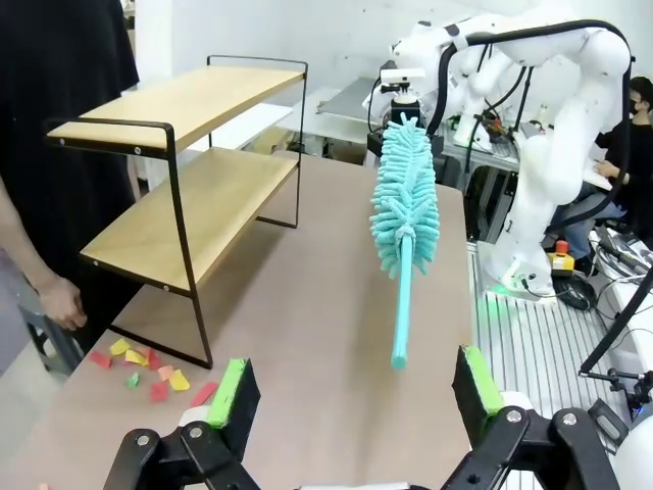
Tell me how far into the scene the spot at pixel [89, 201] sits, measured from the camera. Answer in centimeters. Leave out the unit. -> 61.1
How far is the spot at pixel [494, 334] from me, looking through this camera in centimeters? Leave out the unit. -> 81.6
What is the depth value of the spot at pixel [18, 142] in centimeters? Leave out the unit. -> 43.3
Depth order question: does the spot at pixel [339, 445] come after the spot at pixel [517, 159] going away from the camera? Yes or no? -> No
